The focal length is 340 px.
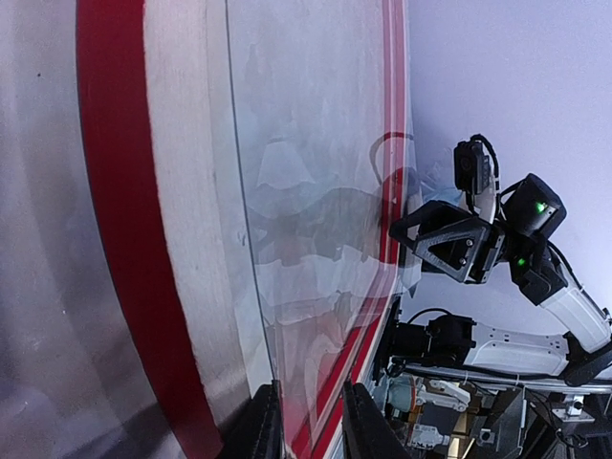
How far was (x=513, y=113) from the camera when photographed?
55.8 cm

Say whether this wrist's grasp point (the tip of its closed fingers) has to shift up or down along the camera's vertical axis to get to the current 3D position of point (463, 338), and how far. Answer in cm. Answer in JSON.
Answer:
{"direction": "down", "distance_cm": 13.3}

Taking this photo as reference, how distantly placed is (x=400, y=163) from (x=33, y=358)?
0.346 meters

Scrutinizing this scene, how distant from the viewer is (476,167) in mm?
307

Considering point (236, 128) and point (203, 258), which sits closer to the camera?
point (203, 258)

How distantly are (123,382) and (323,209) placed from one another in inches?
5.27

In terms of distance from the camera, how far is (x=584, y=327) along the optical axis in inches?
14.99

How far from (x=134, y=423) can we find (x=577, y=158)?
777 mm

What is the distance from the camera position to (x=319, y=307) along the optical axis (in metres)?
0.196

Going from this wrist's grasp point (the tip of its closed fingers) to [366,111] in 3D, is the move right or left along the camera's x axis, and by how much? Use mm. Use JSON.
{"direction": "right", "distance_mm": 45}

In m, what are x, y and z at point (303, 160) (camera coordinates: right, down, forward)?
(-0.001, -0.031, 0.147)

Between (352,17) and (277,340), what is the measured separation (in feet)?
0.654

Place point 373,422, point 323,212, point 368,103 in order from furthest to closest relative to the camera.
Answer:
point 368,103 > point 323,212 > point 373,422

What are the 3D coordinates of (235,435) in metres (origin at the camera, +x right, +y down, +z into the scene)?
(-0.016, 0.046, 0.065)

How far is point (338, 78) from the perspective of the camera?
0.588 feet

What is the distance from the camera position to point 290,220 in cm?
14.2

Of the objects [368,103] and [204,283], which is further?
[368,103]

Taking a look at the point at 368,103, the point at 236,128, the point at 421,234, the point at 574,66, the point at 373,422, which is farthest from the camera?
the point at 574,66

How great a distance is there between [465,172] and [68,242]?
13.84 inches

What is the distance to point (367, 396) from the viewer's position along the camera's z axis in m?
0.081

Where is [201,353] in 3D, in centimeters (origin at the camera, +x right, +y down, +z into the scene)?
(-2.1, 2.4, 6.2)

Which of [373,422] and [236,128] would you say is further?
[236,128]

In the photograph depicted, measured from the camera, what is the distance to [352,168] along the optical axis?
0.227 meters

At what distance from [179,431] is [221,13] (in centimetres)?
11.9

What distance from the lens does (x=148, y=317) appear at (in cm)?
6.2

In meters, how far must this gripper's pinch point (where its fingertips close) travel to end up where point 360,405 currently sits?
0.023

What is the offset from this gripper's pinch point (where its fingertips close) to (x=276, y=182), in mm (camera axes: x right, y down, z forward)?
(-13, -69, 32)
